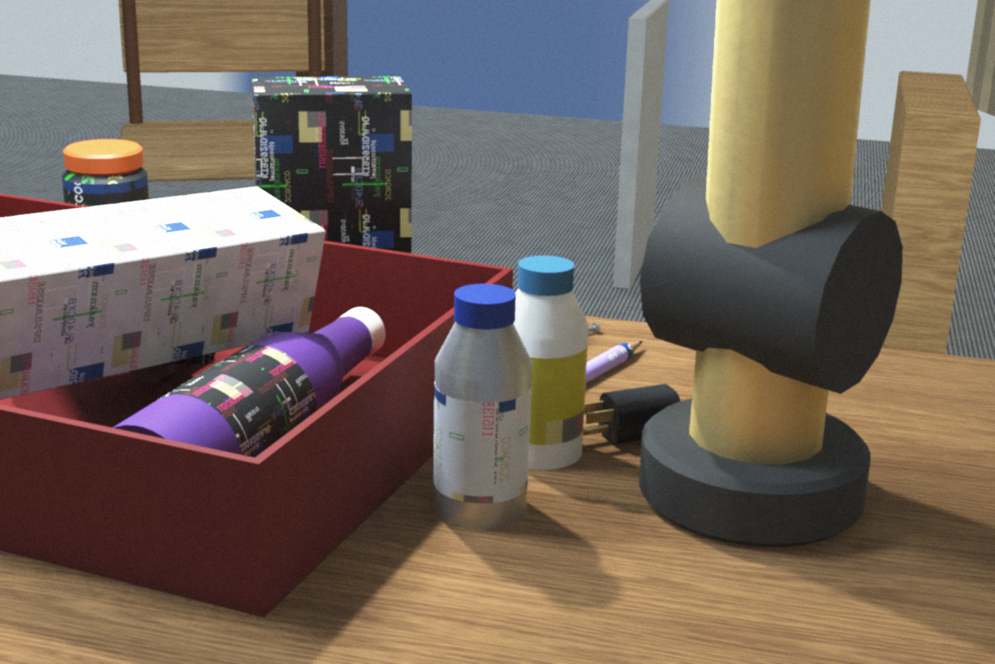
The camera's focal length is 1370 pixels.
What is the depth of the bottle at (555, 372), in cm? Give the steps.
Actual span ≈ 11.6 cm
Opposite edges: (544, 255), (565, 466)
Apparent span = √((565 − 544)² + (466 − 255)²) = 212 px
Distance from the camera = focal length × actual span ÷ apparent span = 1370 × 11.6 ÷ 212 = 75.0 cm
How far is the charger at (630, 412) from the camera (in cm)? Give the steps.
Actual span ≈ 2.9 cm
Opposite edges: (627, 389), (634, 440)
Apparent span = √((634 − 627)² + (440 − 389)²) = 51 px
Distance from the camera = focal length × actual span ÷ apparent span = 1370 × 2.9 ÷ 51 = 77.9 cm
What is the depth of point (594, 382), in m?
0.869
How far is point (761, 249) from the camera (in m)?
0.645
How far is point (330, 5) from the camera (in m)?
3.761
